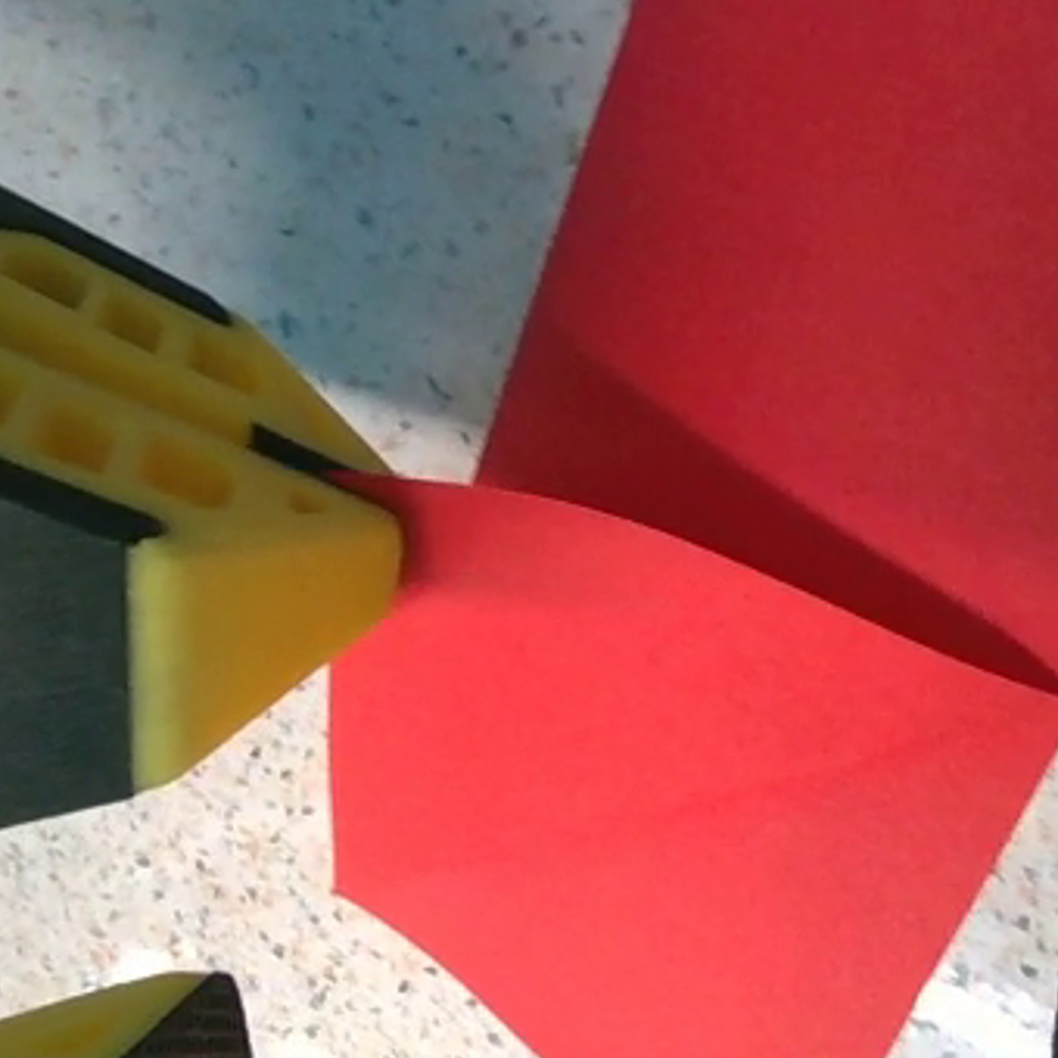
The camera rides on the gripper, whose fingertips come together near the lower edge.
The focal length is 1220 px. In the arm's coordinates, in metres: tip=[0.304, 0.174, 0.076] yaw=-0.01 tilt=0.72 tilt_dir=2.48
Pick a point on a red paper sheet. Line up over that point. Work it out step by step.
Red paper sheet: at (994, 126)
Going straight down, the gripper lands at: (971, 838)
Gap right in the image: about 0.003 m
Gap up in the image: about 0.084 m
Image right, in the arm's axes = (cos(yaw), sin(yaw)) = (cos(-0.01), sin(-0.01)) = (1.000, -0.010)
Image up, in the arm's axes = (-sin(yaw), cos(yaw)) = (0.010, 1.000)
Move = gap right * image right + gap up * image up = 0.003 * (1.000, -0.010) + 0.084 * (0.010, 1.000) = (0.004, 0.084) m
New position = tip + move = (0.304, 0.174) + (0.004, 0.084) = (0.308, 0.258) m
Length of the move = sqrt(0.004^2 + 0.084^2) = 0.084 m
Already lined up (within 0.02 m)? 0.084 >= 0.02, so no
